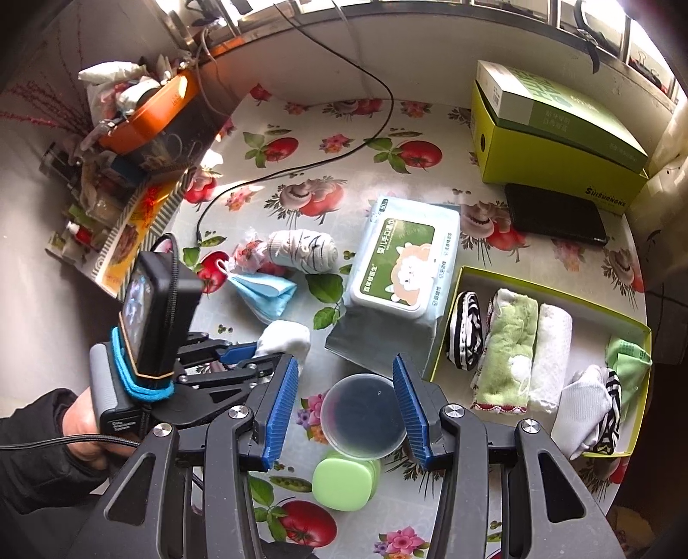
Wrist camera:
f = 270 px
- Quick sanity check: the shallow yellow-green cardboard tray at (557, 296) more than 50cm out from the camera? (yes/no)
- No.
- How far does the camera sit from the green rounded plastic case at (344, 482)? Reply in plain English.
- Roughly 16.9cm.
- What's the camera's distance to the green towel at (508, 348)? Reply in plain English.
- The depth is 19.1cm.
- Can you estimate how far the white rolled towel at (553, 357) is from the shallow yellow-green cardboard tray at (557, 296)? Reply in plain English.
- That's roughly 6.4cm.
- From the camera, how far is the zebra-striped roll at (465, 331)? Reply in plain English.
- It's about 20.7cm away.
